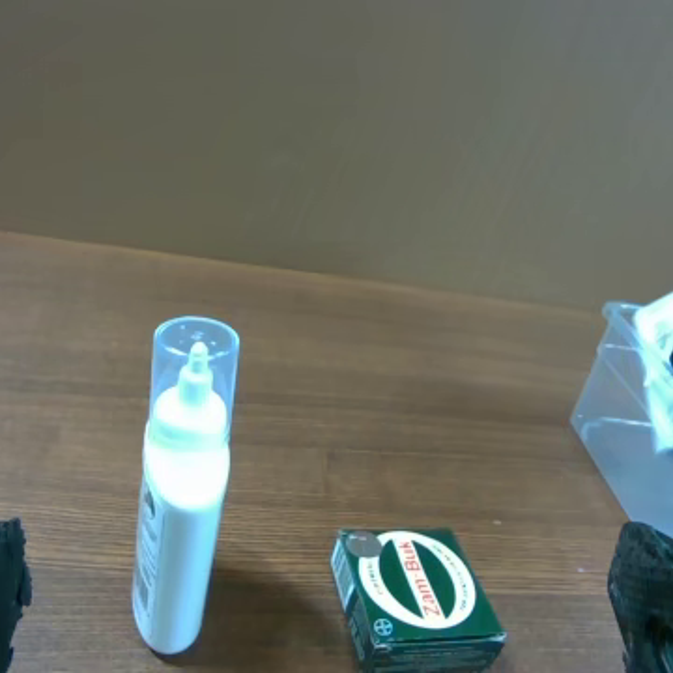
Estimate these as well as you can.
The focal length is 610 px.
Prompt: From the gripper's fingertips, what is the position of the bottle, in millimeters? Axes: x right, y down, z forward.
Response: (-40, -27, 99)

